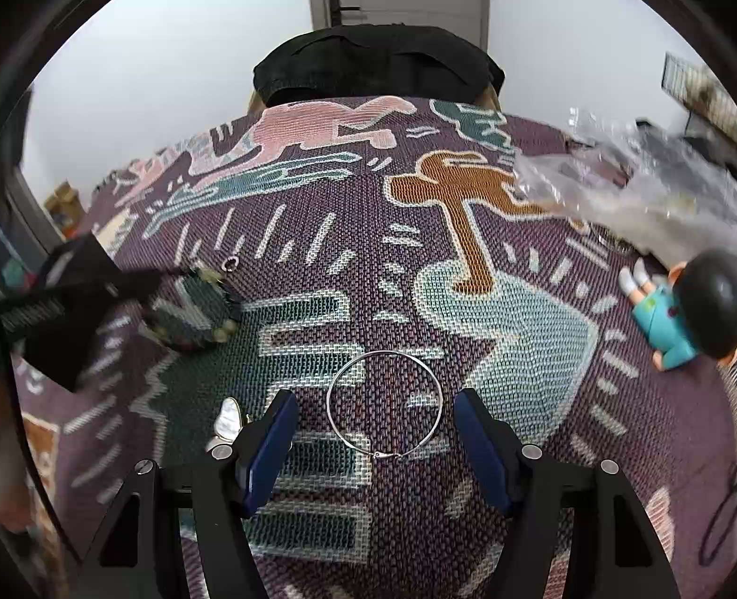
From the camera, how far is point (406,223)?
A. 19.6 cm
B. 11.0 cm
A. 19.6 cm
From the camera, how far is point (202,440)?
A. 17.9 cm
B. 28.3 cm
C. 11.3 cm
C. 11.3 cm
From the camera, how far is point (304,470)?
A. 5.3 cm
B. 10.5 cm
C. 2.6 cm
B. 10.5 cm
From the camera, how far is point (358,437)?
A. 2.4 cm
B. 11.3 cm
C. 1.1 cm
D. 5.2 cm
B. 11.3 cm
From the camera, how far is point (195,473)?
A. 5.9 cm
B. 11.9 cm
A. 5.9 cm
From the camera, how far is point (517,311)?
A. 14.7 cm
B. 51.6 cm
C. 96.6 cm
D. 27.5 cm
A. 14.7 cm
